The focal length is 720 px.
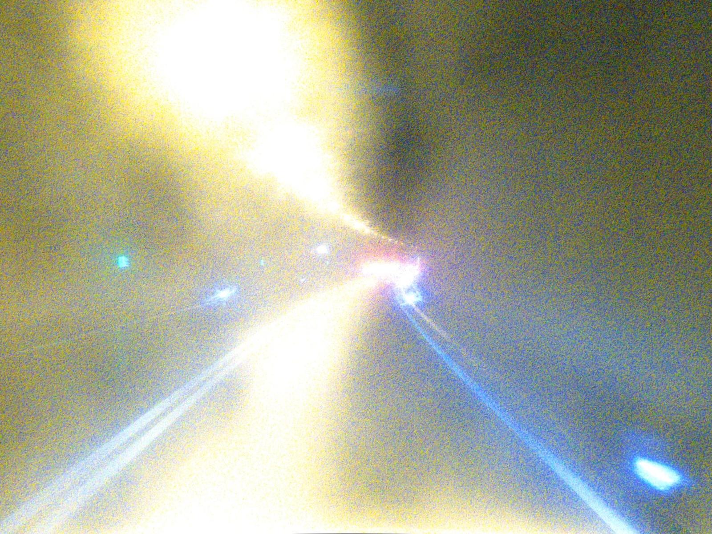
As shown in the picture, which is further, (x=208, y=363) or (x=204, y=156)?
(x=204, y=156)

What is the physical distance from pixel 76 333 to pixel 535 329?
29.6 ft

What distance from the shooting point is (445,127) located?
18984 mm

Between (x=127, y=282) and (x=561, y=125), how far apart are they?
582 inches

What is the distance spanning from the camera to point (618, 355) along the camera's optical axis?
350 inches

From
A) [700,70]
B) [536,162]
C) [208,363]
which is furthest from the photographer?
[536,162]

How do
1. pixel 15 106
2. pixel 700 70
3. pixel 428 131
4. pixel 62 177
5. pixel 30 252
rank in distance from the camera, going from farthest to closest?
pixel 428 131 > pixel 62 177 > pixel 30 252 > pixel 15 106 > pixel 700 70

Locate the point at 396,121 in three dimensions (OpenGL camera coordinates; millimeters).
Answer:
(1063, 3646, -18927)

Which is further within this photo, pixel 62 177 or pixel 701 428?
pixel 62 177

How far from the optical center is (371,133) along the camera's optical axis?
20.8 meters

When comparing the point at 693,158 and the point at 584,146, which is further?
the point at 584,146

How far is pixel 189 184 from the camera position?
91.2 feet

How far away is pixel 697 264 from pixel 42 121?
13.0 m

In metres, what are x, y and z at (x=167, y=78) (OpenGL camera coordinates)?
(-3.75, 3.58, -14.21)

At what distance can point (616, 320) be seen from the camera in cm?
906

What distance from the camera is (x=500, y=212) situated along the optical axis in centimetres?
1676

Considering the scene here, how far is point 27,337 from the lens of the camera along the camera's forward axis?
1251 cm

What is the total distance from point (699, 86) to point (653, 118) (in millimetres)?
980

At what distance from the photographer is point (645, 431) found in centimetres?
622

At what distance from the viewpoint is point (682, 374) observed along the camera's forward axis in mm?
7131

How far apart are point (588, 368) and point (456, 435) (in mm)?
3607

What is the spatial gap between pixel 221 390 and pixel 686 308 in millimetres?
5210

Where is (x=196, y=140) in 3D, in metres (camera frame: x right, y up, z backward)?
(-4.78, 3.61, -21.48)
